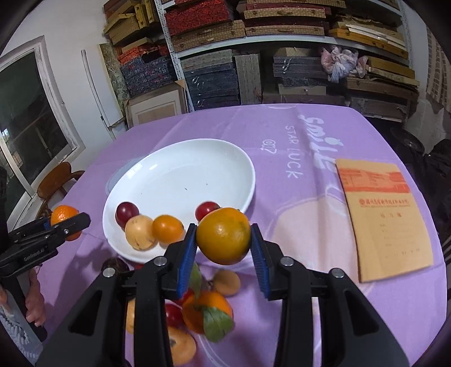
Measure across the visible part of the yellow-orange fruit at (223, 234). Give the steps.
Actual size ≈ 3.7 cm
Endpoints: (223, 207), (223, 264)
Apparent size = 264 − 207 = 57 px
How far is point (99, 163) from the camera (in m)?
0.499
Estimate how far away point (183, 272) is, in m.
0.072
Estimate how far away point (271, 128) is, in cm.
39.4
